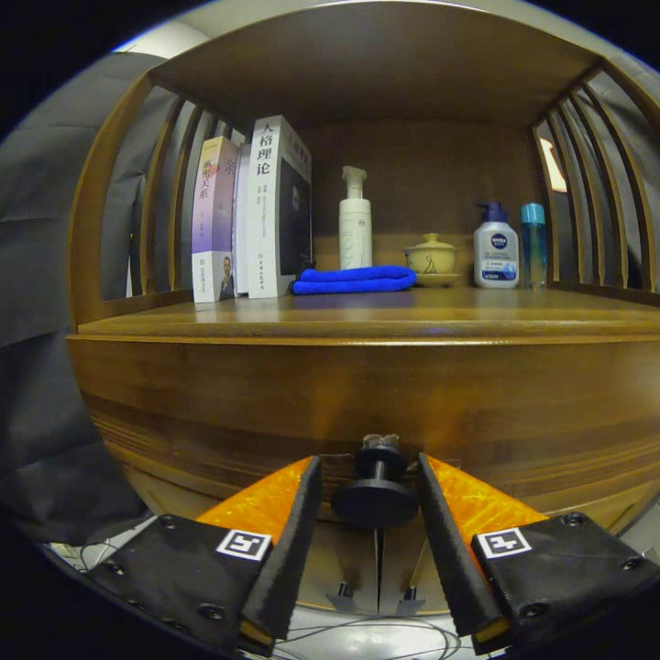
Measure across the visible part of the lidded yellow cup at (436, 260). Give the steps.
Real span ≈ 6.5 cm
Opposite edges: (406, 260), (455, 260)
Span in pixels = 455 − 406 = 49 px
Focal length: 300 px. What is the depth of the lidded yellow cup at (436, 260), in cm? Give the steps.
Distance from the camera = focal length × real span ÷ span in pixels = 300 × 6.5 ÷ 49 = 39.8 cm
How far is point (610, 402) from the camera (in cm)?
12.4
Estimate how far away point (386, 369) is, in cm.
13.2
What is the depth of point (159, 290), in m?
0.282
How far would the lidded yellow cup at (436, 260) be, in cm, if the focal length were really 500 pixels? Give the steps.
Distance from the camera = focal length × real span ÷ span in pixels = 500 × 6.5 ÷ 49 = 66.3 cm
